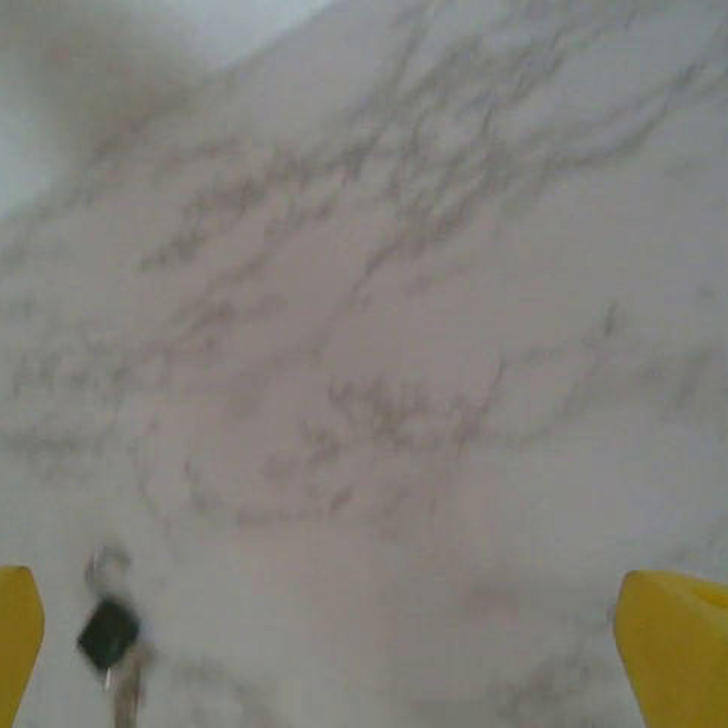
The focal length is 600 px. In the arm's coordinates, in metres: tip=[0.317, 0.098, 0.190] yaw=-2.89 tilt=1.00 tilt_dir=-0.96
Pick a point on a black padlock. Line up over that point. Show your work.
Black padlock: pixel (109, 634)
Where the gripper would land: (549, 647)
Error right in the image ≈ -0.226 m
Error up in the image ≈ 0.009 m
Image right, in the arm's axes = (cos(yaw), sin(yaw)) = (cos(-2.89), sin(-2.89)) = (-0.969, -0.249)
Image up, in the arm's axes = (-sin(yaw), cos(yaw)) = (0.249, -0.969)
Move = error right · image right + error up · image up = -0.226 · (-0.969, -0.249) + 0.009 · (0.249, -0.969) = (0.221, 0.048) m
Goal = tip + move = (0.317, 0.098) + (0.221, 0.048) = (0.538, 0.146) m
Distance to move = √(0.221² + 0.048²) = 0.226 m
Lined up before the move (within 0.02 m)? 0.226 ≥ 0.02, so no
